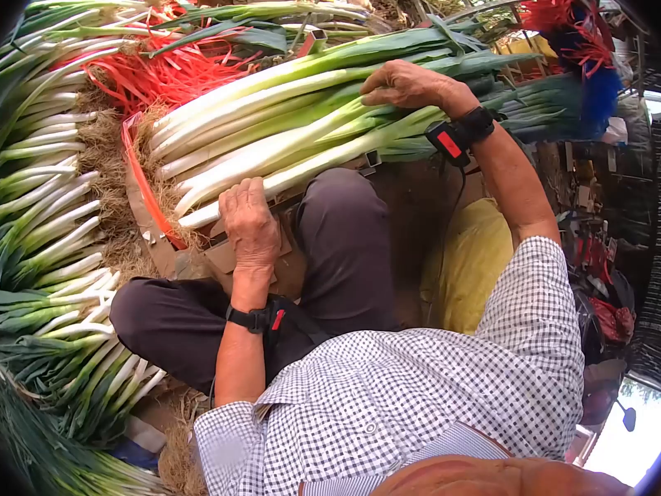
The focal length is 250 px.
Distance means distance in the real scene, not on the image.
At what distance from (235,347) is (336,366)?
154mm

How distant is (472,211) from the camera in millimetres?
966

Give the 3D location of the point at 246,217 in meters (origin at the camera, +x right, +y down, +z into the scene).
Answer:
(-0.119, -0.043, 0.345)

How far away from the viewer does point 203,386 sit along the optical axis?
0.37 meters

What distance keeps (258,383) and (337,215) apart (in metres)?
0.29

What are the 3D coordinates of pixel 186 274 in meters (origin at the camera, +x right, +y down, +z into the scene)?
(-0.422, 0.077, 0.654)

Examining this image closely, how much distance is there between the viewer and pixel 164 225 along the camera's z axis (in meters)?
0.33

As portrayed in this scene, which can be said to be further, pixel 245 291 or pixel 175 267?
pixel 175 267

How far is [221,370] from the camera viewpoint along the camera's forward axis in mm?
341

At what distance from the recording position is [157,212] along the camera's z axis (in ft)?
1.11

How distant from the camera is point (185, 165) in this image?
1.251 feet

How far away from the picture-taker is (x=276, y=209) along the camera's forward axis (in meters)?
0.75

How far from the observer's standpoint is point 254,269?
35.9cm

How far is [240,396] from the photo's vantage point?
13.08 inches

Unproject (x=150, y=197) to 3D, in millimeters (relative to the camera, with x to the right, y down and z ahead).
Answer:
(-297, -84, 336)

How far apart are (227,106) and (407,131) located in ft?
1.06

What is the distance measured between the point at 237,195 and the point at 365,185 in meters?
0.19

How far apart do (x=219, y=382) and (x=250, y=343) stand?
92 mm

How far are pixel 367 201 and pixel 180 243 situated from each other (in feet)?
0.97
